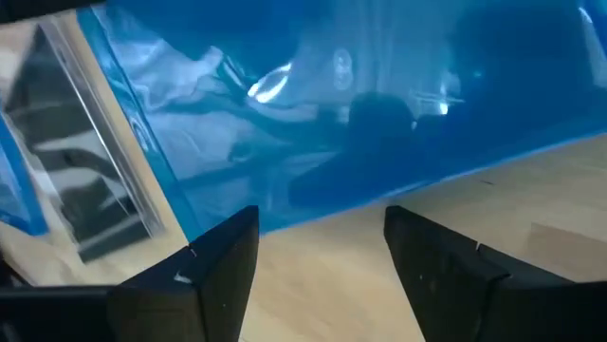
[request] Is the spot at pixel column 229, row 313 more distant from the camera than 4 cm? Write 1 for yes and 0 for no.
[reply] 1
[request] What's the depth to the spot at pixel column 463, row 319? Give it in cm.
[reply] 6.7 cm.
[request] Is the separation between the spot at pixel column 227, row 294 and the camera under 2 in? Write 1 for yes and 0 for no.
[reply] 0
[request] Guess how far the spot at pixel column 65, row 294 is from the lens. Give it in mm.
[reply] 34 mm.
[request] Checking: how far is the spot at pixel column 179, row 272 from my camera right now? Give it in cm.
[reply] 6.3 cm.
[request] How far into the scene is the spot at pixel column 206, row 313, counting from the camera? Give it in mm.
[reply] 60 mm.
